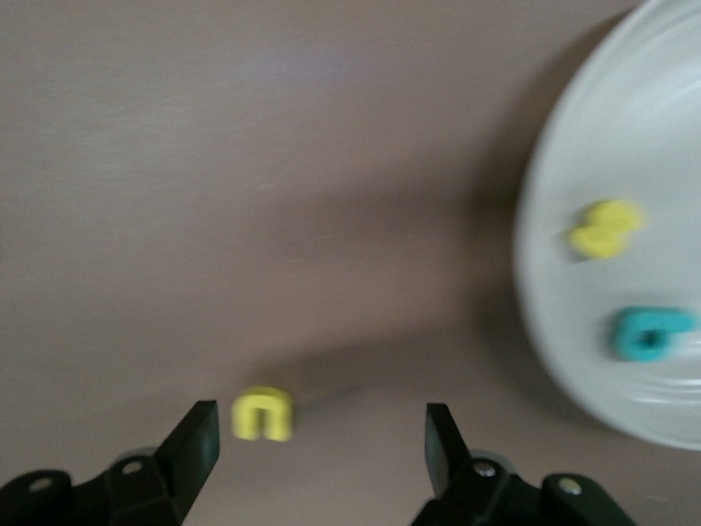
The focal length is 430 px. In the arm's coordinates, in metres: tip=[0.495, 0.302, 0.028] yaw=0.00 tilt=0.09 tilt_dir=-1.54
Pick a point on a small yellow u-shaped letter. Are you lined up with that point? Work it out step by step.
Small yellow u-shaped letter: at (263, 414)
Spot straight below the gripper: (329, 375)
Offset right in the picture ~ -0.032 m
Offset up in the picture ~ -0.020 m
Picture right, in the arm's axes = (cos(yaw), sin(yaw)) = (cos(0.00), sin(0.00)) = (1.000, 0.000)
Picture up, in the arm's axes = (-sin(yaw), cos(yaw)) = (0.000, 1.000)
Move = offset right * picture right + offset up * picture up = -0.032 * (1.000, 0.000) + (-0.020) * (0.000, 1.000) = (-0.032, -0.020) m
Goal = tip + move = (0.495, 0.302) + (-0.032, -0.020) = (0.463, 0.282) m
Distance to move = sqrt((-0.032)**2 + (-0.020)**2) = 0.038 m
Lined up (within 0.02 m)? 0.038 >= 0.02, so no
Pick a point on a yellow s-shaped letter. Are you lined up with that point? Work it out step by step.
Yellow s-shaped letter: at (605, 229)
Spot straight below the gripper: (329, 375)
Offset right in the picture ~ 0.116 m
Offset up in the picture ~ 0.070 m
Picture right, in the arm's axes = (cos(yaw), sin(yaw)) = (cos(0.00), sin(0.00)) = (1.000, 0.000)
Picture up, in the arm's axes = (-sin(yaw), cos(yaw)) = (0.000, 1.000)
Move = offset right * picture right + offset up * picture up = 0.116 * (1.000, 0.000) + 0.070 * (0.000, 1.000) = (0.116, 0.070) m
Goal = tip + move = (0.495, 0.302) + (0.116, 0.070) = (0.611, 0.372) m
Distance to move = sqrt(0.116**2 + 0.070**2) = 0.135 m
Lined up (within 0.02 m)? 0.135 >= 0.02, so no
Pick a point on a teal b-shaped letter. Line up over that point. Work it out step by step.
Teal b-shaped letter: at (648, 333)
Spot straight below the gripper: (329, 375)
Offset right in the picture ~ 0.144 m
Offset up in the picture ~ 0.022 m
Picture right, in the arm's axes = (cos(yaw), sin(yaw)) = (cos(0.00), sin(0.00)) = (1.000, 0.000)
Picture up, in the arm's axes = (-sin(yaw), cos(yaw)) = (0.000, 1.000)
Move = offset right * picture right + offset up * picture up = 0.144 * (1.000, 0.000) + 0.022 * (0.000, 1.000) = (0.144, 0.022) m
Goal = tip + move = (0.495, 0.302) + (0.144, 0.022) = (0.639, 0.324) m
Distance to move = sqrt(0.144**2 + 0.022**2) = 0.146 m
Lined up before the move (within 0.02 m)? 0.146 >= 0.02, so no
